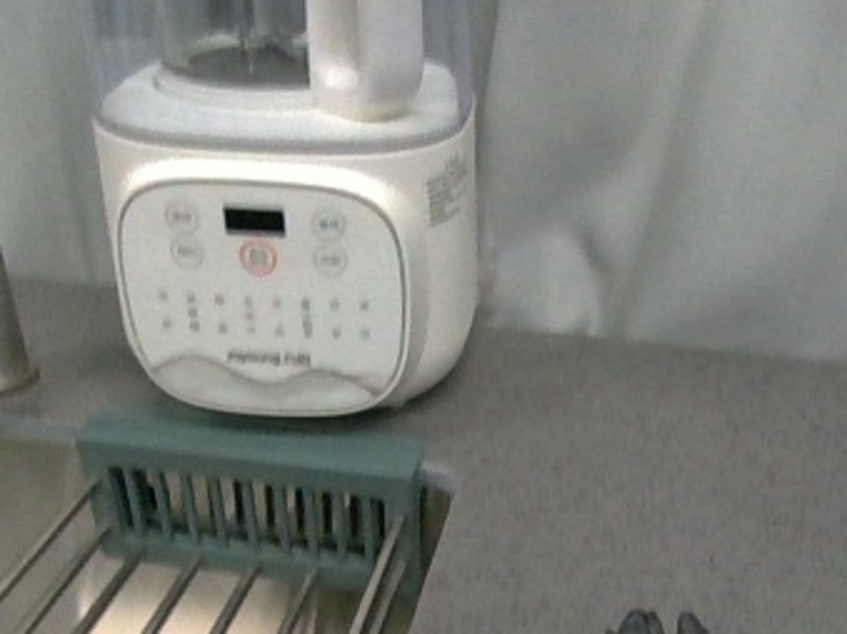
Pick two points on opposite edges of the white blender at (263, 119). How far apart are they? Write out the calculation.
Real size ≈ 19.5 cm
Endpoints: (95, 126), (474, 111)
Apparent size = sqrt((474 - 95)^2 + (126 - 111)^2) = 379 px
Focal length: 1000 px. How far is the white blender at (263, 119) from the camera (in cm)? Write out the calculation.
Distance = focal length * real size / apparent size = 1000 * 19.5 / 379 = 51.5 cm
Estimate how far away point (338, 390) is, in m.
0.54
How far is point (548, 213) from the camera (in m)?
0.71
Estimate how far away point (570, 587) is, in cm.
47.7
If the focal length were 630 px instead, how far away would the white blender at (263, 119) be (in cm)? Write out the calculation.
Distance = focal length * real size / apparent size = 630 * 19.5 / 379 = 32.4 cm
